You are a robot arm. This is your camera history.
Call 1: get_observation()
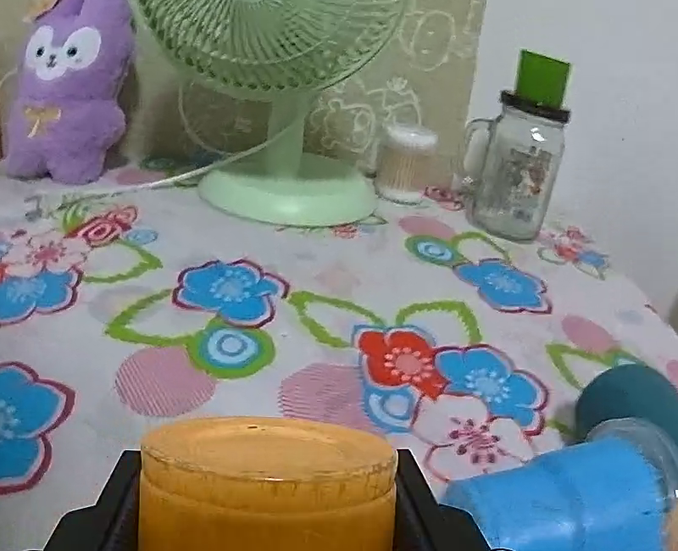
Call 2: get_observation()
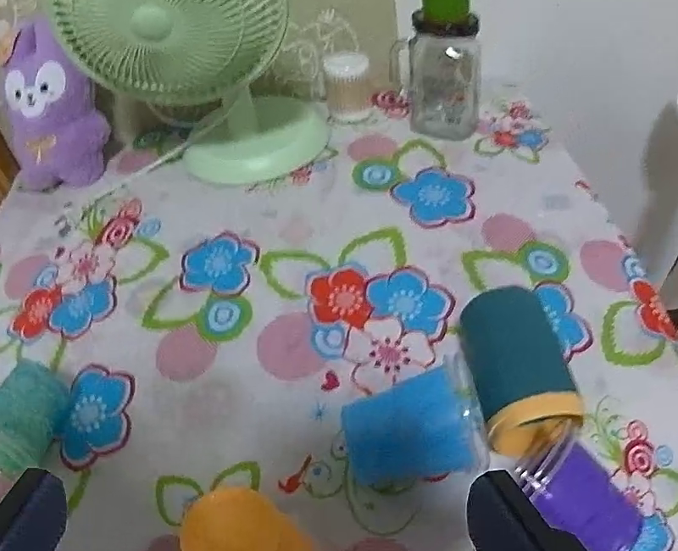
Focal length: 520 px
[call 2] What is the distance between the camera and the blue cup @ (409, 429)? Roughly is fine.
The blue cup @ (409, 429) sits about 29 cm away.

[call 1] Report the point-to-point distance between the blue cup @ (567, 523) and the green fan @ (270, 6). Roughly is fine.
Just about 34 cm.

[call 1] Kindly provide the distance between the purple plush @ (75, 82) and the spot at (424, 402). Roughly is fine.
roughly 43 cm

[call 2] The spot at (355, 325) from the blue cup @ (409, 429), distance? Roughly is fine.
approx 14 cm

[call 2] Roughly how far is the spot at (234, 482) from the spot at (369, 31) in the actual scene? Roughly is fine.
55 cm

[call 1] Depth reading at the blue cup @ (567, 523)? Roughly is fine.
About 14 cm from the camera.

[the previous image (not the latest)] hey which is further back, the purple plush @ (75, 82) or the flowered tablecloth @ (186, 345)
It would be the purple plush.

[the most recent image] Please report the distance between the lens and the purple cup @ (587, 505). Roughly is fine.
Close to 24 cm.

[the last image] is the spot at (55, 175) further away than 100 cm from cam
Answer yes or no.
no

